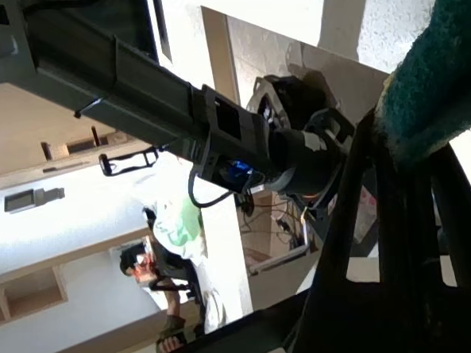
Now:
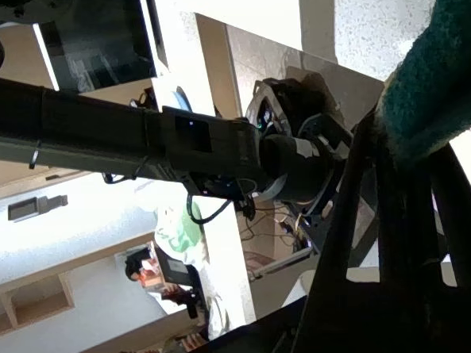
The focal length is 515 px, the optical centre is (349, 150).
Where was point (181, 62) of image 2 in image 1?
[185, 56]
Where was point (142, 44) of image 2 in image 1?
[146, 38]
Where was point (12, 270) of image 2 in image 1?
[7, 261]
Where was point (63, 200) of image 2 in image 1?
[60, 193]
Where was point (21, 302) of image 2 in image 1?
[15, 295]
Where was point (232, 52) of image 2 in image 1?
[233, 49]
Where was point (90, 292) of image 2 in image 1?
[84, 286]
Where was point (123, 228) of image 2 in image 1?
[119, 221]
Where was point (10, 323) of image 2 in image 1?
[3, 315]
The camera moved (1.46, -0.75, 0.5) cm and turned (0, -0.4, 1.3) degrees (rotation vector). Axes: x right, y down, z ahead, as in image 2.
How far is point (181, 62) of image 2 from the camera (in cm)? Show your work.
In image 1: (185, 56)
Lens distortion: small
Corrected for the turn = (185, 56) rotated by (0, 0.4, -1.3) degrees = (187, 60)
Disparity in x = 187 - 181 = 6 px, too small to triangulate
Estimated depth ~ 134.5 cm
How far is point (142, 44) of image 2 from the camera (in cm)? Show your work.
In image 1: (146, 38)
Lens distortion: small
Corrected for the turn = (146, 38) rotated by (0, 0.4, -1.3) degrees = (148, 43)
Disparity in x = 148 - 142 = 6 px, too small to triangulate
Estimated depth ~ 140.2 cm
